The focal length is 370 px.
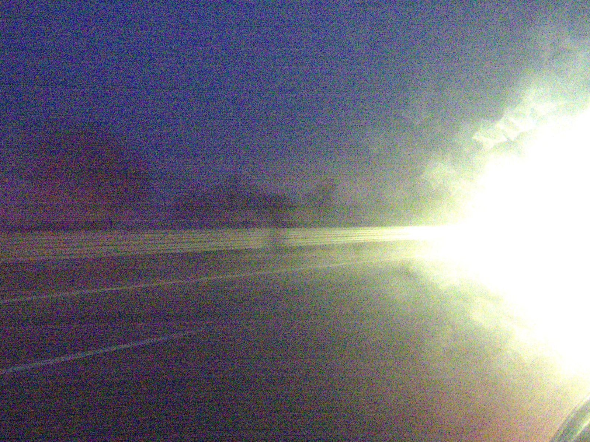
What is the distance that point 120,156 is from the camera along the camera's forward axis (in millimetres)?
51624

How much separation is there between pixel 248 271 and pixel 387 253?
7579 mm

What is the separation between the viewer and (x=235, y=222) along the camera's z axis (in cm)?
1739

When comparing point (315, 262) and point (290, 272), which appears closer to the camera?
point (290, 272)

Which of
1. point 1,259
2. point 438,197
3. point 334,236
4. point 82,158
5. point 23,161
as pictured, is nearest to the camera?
point 1,259

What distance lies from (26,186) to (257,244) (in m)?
7.88

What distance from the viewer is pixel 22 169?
40.5 feet

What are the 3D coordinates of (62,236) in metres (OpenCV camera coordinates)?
(-6.27, 0.41, 10.03)

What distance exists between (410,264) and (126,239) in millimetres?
8904

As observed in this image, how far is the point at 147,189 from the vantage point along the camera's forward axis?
65060 mm

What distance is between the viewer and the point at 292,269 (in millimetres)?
10830

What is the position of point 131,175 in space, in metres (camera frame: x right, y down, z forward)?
(-27.42, -7.32, 62.01)

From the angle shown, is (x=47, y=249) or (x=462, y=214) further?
(x=462, y=214)

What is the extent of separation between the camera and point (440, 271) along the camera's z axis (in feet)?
34.2

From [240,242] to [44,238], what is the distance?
5.97 metres

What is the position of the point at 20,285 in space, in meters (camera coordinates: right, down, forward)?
(-6.94, 1.56, 9.40)

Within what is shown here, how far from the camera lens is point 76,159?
46605mm

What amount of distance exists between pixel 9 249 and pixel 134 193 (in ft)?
193

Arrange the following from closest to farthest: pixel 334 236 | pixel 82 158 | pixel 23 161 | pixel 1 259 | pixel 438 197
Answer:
pixel 1 259
pixel 23 161
pixel 334 236
pixel 438 197
pixel 82 158

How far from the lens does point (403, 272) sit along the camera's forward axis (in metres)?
10.2

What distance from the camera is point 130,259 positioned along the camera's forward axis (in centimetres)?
1183

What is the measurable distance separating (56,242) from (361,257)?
987 centimetres
